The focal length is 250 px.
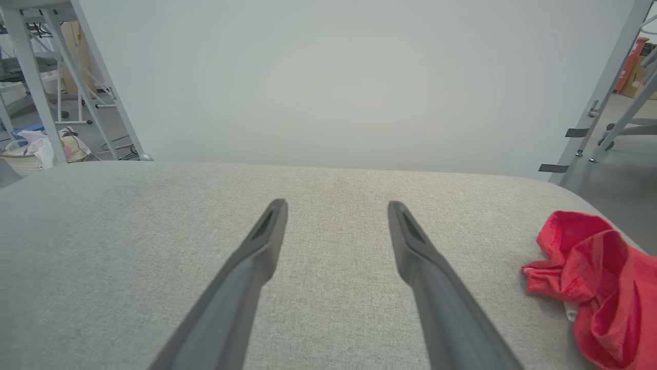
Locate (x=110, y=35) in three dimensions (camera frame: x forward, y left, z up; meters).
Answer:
(0.615, 0.553, 0.376)

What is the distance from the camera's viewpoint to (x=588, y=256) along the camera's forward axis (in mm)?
209

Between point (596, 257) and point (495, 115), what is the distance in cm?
44.9

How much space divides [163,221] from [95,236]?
0.084m

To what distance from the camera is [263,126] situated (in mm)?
681

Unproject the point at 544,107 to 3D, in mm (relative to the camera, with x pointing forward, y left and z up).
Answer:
(537, -478, 166)

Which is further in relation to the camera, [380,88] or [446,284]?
[380,88]

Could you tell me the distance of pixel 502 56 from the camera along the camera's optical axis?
1.637 ft

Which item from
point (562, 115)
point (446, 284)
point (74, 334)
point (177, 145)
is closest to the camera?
point (446, 284)

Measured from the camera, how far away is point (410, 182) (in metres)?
0.421

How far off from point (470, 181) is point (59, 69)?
2.980m

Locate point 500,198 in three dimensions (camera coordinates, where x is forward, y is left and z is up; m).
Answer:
(0.377, -0.263, -0.023)

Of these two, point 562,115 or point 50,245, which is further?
point 562,115

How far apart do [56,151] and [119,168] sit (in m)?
0.929

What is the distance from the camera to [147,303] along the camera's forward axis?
0.237 m

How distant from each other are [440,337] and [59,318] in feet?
1.119

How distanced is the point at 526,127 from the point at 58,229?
2.887ft

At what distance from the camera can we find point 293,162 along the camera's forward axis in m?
0.725

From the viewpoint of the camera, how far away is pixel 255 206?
0.357 metres

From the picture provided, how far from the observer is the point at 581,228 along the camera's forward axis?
0.227 metres

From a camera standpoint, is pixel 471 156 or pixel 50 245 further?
pixel 471 156

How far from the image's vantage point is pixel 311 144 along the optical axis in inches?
26.88

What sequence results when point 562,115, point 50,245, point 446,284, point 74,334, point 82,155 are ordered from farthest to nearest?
point 82,155 → point 562,115 → point 50,245 → point 74,334 → point 446,284
